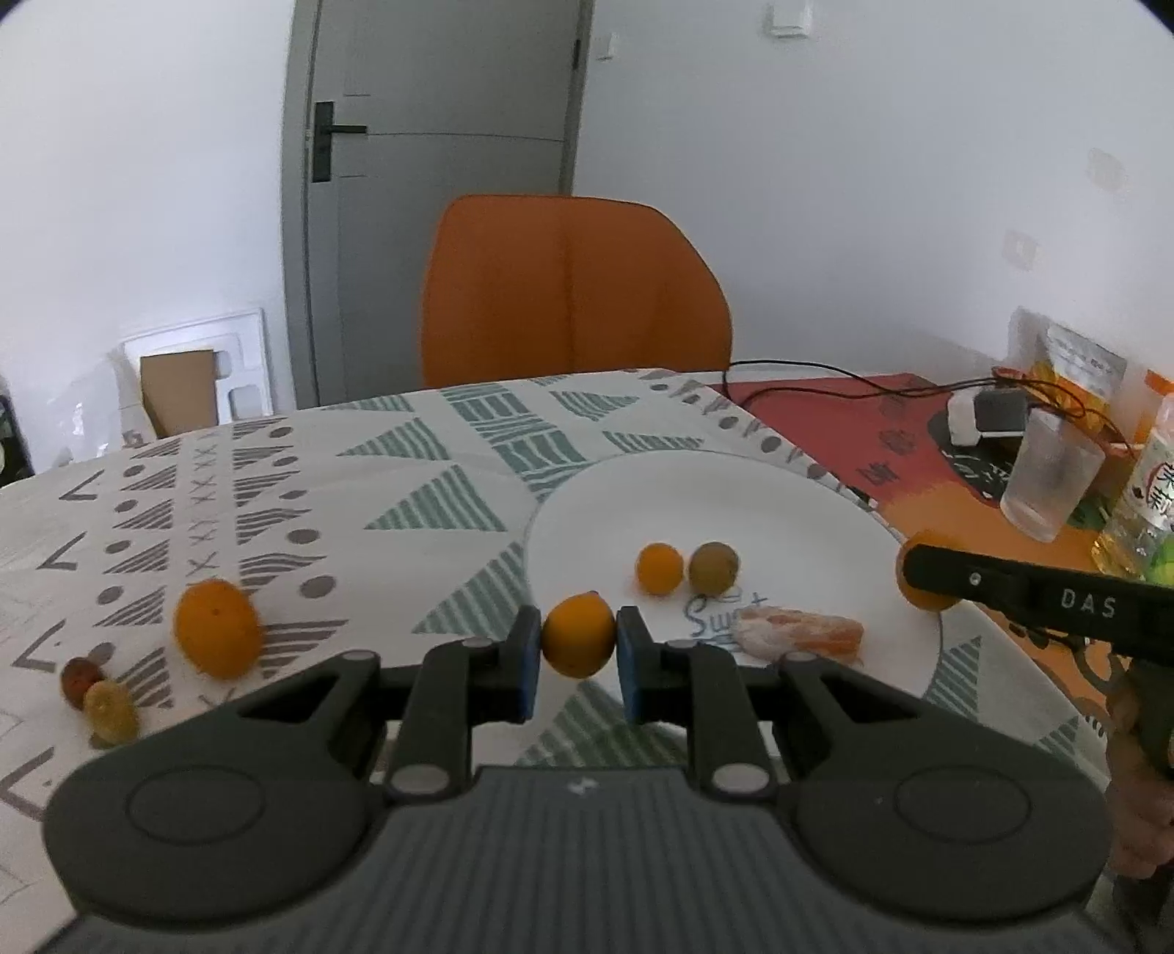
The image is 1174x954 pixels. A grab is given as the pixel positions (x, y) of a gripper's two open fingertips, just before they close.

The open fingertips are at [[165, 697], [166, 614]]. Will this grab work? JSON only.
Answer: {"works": false, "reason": "slips"}

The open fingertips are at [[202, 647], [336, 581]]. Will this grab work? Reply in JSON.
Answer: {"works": false, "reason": "finger_hits_object"}

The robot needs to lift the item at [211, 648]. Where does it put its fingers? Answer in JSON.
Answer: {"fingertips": [[159, 683], [293, 611]]}

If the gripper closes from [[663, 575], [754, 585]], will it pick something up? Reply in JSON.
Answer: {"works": false, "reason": "blocked"}

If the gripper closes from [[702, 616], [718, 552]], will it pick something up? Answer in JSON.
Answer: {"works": true}

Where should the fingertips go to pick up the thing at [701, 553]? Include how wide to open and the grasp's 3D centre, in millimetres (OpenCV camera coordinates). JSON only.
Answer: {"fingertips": [[679, 556], [741, 608]], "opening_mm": 47, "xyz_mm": [66, 47, 274]}

